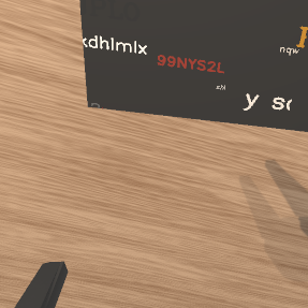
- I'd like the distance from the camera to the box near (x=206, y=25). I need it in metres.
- 0.204 metres
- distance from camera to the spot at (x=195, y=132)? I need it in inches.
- 11.5 inches
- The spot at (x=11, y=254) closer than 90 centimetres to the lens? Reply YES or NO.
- YES
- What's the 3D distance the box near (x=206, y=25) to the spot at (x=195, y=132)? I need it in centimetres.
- 10.0 centimetres
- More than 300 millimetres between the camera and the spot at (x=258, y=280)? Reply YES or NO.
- YES
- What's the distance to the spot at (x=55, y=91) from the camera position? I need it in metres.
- 0.291 metres
